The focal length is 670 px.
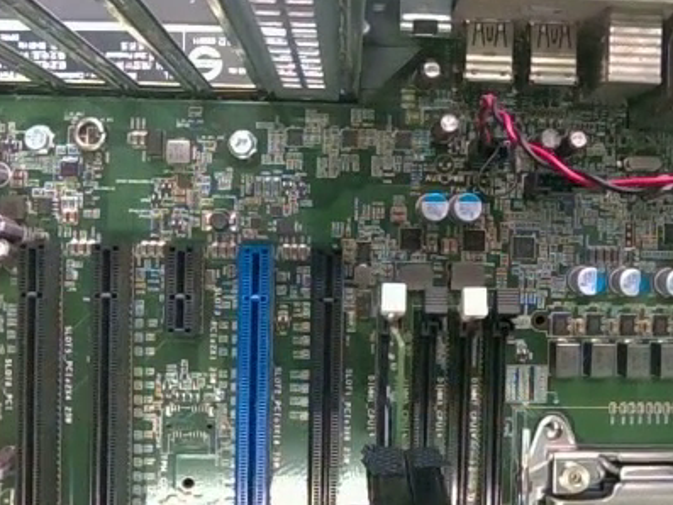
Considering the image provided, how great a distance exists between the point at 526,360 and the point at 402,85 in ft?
0.29

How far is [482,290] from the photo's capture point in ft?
0.58

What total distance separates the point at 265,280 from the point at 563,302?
8.8 centimetres

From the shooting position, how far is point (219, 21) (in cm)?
13.3

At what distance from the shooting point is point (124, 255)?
0.20 m

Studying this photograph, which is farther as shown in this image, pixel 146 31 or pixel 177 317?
pixel 177 317

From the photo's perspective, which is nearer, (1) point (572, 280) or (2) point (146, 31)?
(2) point (146, 31)

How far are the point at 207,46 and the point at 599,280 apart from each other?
0.12 metres

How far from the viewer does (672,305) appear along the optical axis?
0.640ft

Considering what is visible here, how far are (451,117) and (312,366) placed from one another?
0.08 m

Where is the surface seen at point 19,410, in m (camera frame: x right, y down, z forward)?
(-0.088, 0.044, 0.190)

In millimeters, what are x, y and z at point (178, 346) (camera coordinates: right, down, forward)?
(-46, 28, 198)

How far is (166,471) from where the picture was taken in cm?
19.8

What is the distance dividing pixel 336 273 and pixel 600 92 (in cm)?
8.9

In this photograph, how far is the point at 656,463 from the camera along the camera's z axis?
0.19 m

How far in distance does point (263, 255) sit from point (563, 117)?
0.318 feet

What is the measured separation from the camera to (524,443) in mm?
194

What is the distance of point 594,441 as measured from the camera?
19.5 cm

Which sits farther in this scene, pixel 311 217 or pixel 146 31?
pixel 311 217

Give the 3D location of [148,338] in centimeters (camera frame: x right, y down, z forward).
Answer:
(-5.5, 2.5, 19.8)

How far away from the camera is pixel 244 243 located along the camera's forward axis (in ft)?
0.62
